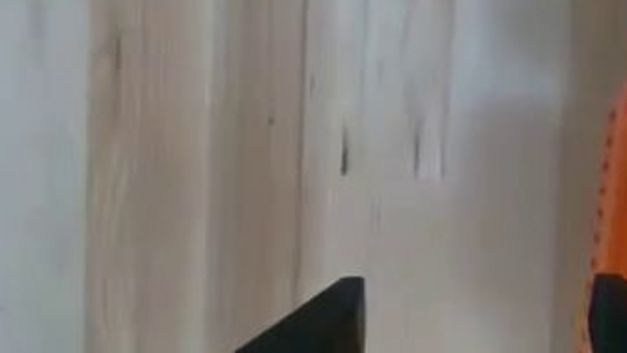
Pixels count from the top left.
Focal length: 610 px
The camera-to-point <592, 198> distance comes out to 22.0 cm.
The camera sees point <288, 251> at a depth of 23.4 cm.
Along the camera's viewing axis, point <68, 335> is 24.5 cm out.
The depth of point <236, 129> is 23.6 cm.
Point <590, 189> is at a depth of 22.0 cm.
